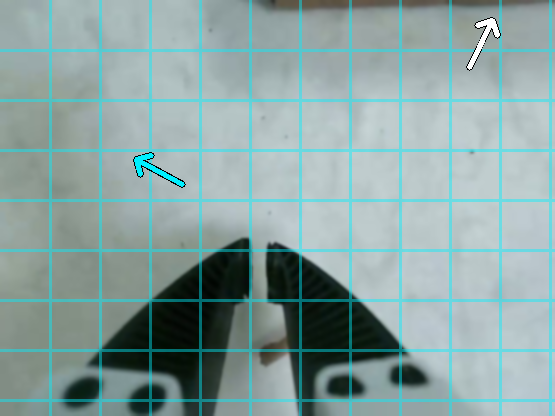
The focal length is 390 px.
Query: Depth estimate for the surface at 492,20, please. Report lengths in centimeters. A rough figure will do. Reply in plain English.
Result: The surface at 492,20 sits about 16 centimetres away.
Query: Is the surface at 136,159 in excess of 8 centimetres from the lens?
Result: yes
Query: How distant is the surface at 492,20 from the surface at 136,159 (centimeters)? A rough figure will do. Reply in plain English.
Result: About 15 centimetres apart.
